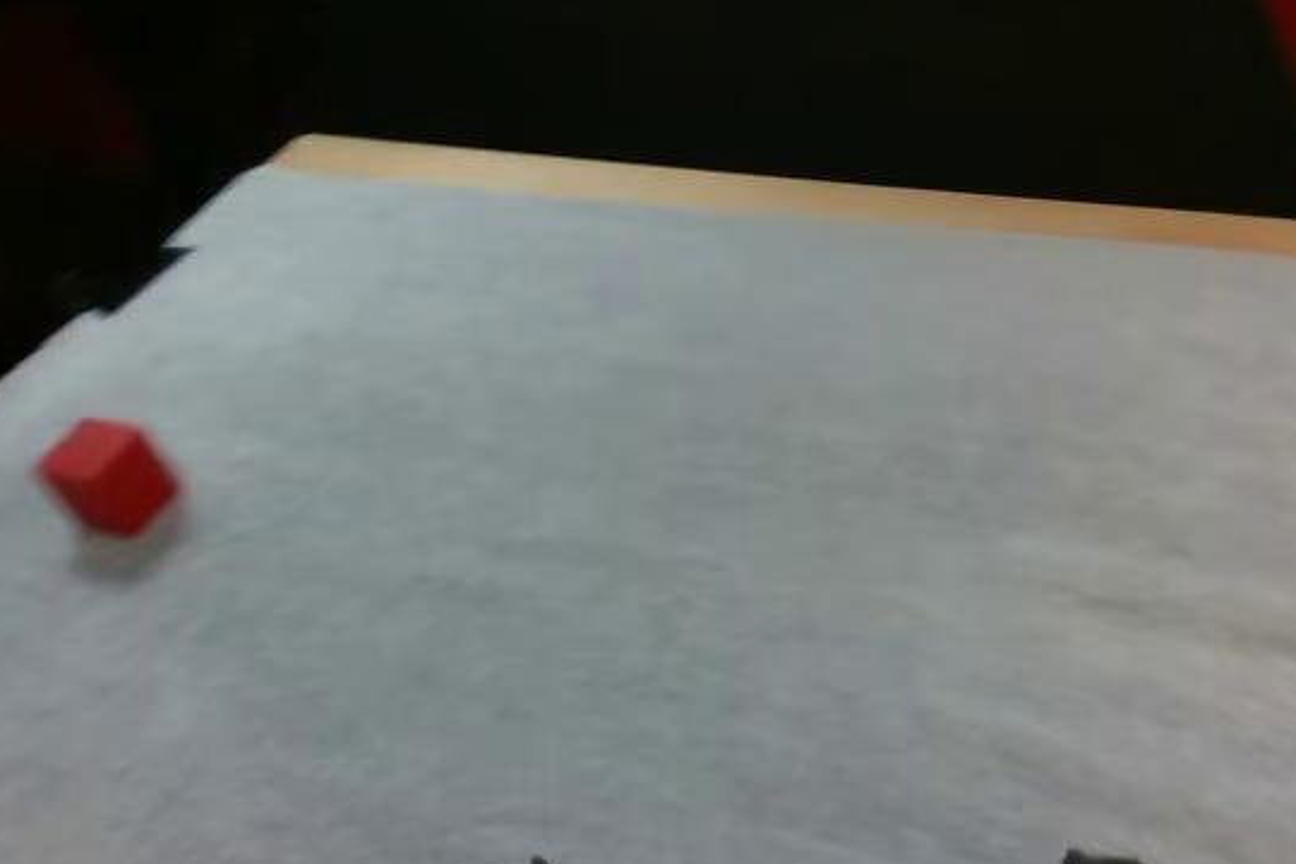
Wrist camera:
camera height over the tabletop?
41.7 centimeters
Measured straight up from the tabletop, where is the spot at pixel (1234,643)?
0.0 centimeters
